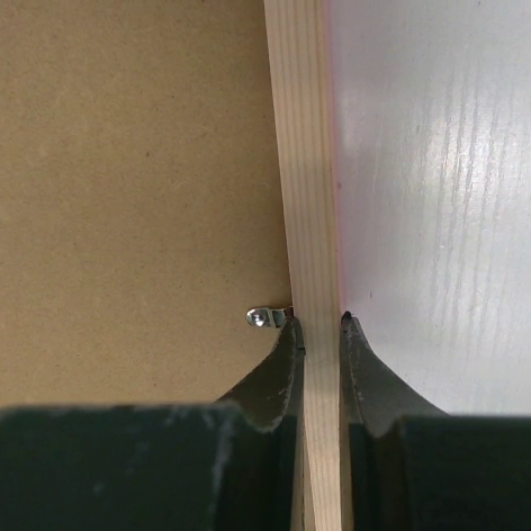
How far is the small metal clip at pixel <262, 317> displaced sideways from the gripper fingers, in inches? left by 0.9
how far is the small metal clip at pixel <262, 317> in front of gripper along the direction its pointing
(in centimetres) 1.3
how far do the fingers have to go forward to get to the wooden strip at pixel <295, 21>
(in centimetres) 4.8
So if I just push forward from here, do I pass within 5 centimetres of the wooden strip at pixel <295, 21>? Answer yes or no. no
